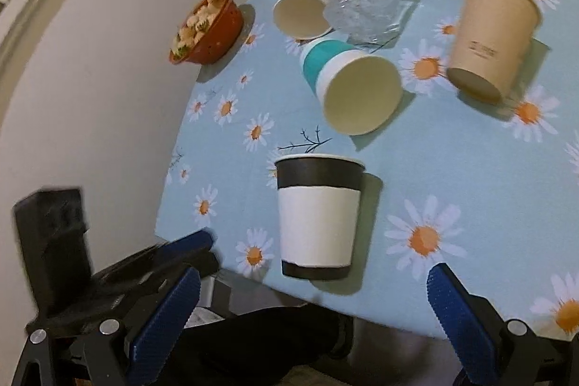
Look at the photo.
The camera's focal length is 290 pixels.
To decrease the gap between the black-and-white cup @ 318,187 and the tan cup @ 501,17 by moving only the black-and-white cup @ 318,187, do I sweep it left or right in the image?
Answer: right
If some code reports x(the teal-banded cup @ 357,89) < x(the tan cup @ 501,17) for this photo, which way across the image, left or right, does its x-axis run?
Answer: right
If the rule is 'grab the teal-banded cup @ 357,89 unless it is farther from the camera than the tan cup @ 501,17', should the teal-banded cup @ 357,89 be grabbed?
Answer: no
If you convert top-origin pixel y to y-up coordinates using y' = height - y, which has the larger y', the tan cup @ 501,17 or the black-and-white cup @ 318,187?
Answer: the tan cup
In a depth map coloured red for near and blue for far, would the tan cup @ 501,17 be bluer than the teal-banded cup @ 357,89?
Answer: no
